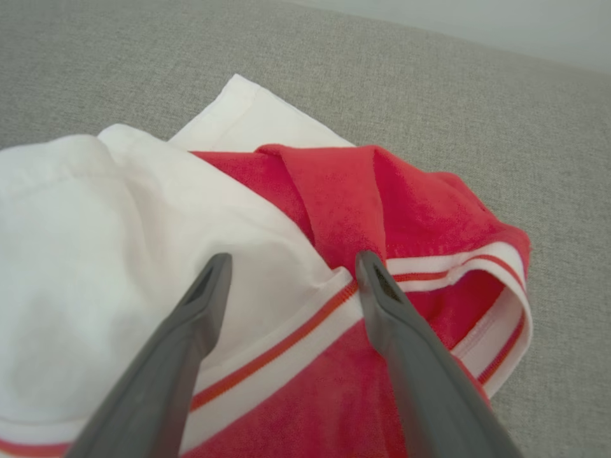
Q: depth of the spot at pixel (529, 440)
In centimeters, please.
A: Approximately 12.4 centimeters.
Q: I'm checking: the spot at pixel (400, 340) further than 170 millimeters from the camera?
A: No.
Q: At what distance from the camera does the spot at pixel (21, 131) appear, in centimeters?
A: Around 17.2 centimeters.
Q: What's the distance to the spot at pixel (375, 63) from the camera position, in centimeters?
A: Approximately 21.7 centimeters.
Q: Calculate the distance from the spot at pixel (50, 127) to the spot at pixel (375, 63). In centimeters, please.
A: Estimated: 20.1 centimeters.
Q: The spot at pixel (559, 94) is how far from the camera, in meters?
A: It's 0.221 meters away.
